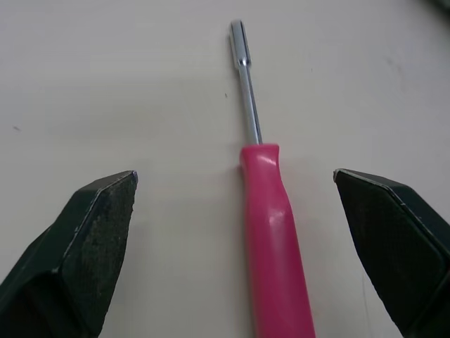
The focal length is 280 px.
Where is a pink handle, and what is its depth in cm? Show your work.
Pixel: (274, 240)
Edges: (247, 247), (297, 239)
Size in pixels = √((297 - 247)² + (247 - 239)²) = 51 px
Physical size ≈ 2.1 cm
Depth = focal length · physical size / size in pixels = 280 · 2.1 / 51 = 11.5 cm
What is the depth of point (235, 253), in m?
0.126
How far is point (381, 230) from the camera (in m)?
0.073
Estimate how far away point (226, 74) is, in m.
0.168
